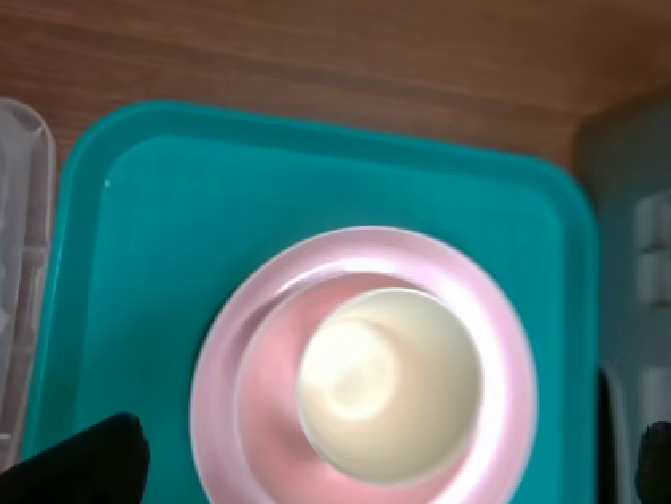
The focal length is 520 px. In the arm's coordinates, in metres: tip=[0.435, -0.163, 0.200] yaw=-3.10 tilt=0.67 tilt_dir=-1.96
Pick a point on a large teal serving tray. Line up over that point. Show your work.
Large teal serving tray: pixel (200, 185)
Where the gripper would land: (278, 371)
Error right in the picture ≈ -0.046 m
Error up in the picture ≈ 0.099 m
Picture right, in the arm's axes = (cos(yaw), sin(yaw)) = (cos(-3.10), sin(-3.10)) = (-0.999, -0.042)
Picture up, in the arm's axes = (-sin(yaw), cos(yaw)) = (0.042, -0.999)
Move = error right × picture right + error up × picture up = -0.046 × (-0.999, -0.042) + 0.099 × (0.042, -0.999) = (0.050, -0.097) m
Target = tip + move = (0.435, -0.163) + (0.050, -0.097) = (0.485, -0.260) m
Distance to move = √(0.050² + (-0.097)²) = 0.109 m
Already lined up (within 0.02 m)? 0.109 ≥ 0.02, so no
